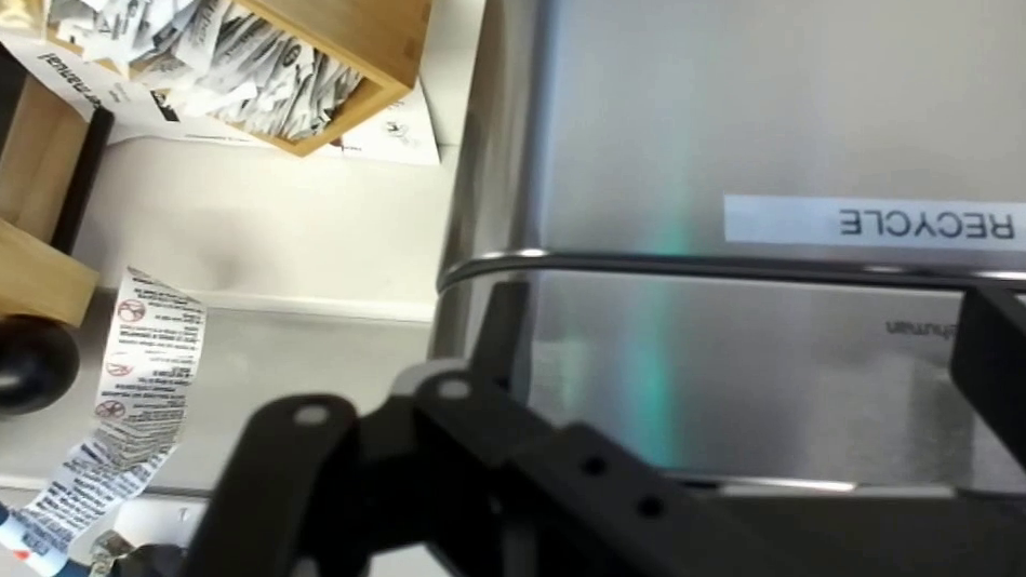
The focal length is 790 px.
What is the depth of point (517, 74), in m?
0.211
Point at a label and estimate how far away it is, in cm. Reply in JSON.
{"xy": [107, 470], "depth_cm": 30.9}
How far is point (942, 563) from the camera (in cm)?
8.5
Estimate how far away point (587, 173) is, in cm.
19.1
